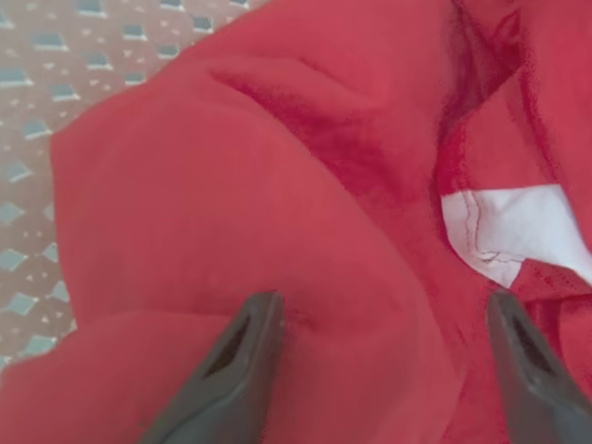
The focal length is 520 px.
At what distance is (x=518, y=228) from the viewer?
13.6cm

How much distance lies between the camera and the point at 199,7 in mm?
162

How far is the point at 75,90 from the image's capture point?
6.28 inches

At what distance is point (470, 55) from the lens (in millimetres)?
163

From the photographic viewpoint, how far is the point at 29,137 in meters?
0.158

